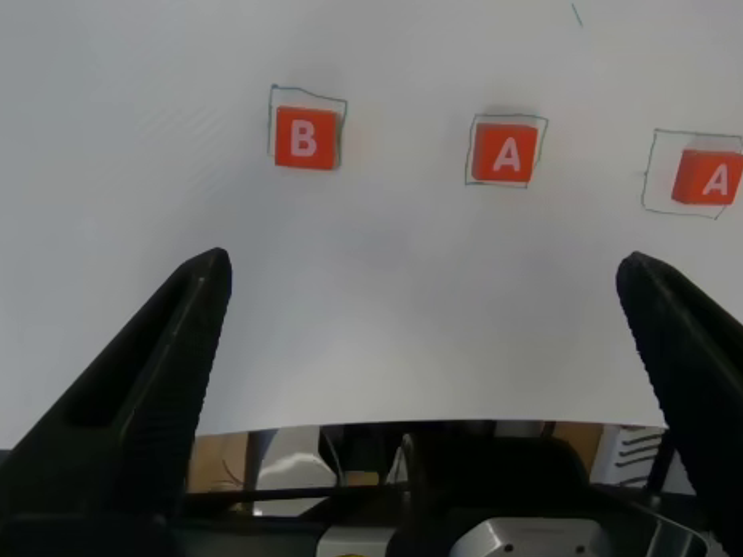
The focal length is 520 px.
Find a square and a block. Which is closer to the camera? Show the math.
Square: at (305, 126), depth ≈ 26.1 cm
Block: at (711, 169), depth ≈ 28.9 cm
Comparison: 26.1 < 28.9
Closer to the camera: square
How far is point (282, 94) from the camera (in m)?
0.27
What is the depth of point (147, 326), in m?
0.09
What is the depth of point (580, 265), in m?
0.32
